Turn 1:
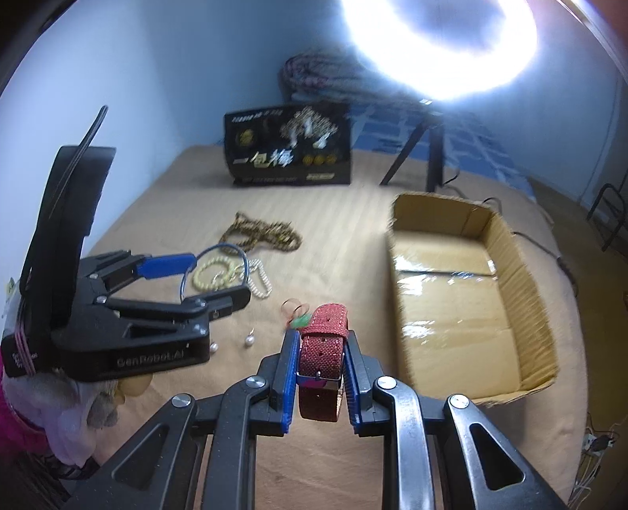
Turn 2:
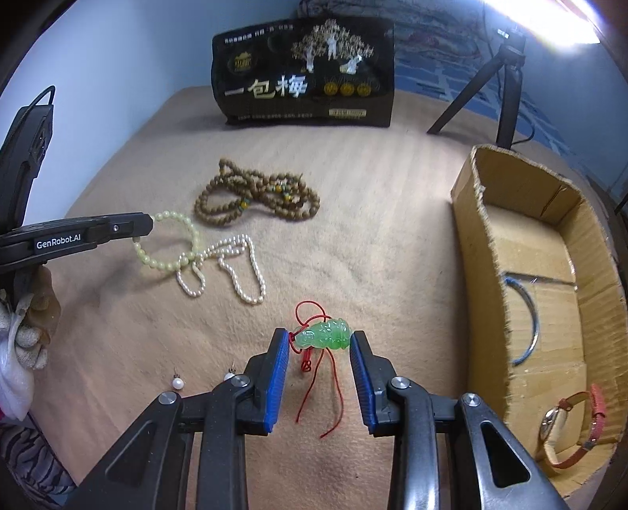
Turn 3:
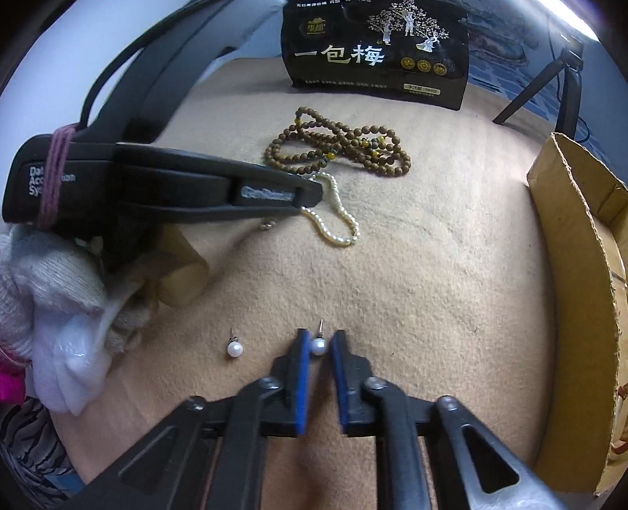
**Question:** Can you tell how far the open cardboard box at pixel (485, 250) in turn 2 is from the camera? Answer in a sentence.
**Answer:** That's 11.6 cm.

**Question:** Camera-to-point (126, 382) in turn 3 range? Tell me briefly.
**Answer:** About 11.9 cm from the camera.

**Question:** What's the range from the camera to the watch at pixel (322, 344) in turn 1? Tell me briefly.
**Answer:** 10.0 cm or so.

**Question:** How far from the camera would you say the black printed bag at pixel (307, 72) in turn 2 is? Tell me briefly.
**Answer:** Depth: 23.8 cm.

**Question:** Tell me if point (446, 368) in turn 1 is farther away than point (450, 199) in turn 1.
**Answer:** no

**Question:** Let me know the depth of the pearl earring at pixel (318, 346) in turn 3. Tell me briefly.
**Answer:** Maybe 11.7 cm.

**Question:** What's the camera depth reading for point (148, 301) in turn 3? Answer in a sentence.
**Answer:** The depth is 9.5 cm.

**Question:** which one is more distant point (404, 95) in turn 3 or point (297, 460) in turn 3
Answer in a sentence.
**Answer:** It's point (404, 95) in turn 3.

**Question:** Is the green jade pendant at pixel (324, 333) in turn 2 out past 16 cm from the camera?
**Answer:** no

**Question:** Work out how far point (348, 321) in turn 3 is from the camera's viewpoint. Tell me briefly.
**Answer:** Approximately 12.4 cm.

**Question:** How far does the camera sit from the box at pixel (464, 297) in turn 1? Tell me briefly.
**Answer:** Maybe 25.6 cm.

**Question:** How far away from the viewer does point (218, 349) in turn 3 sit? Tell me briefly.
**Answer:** Around 12.5 cm.

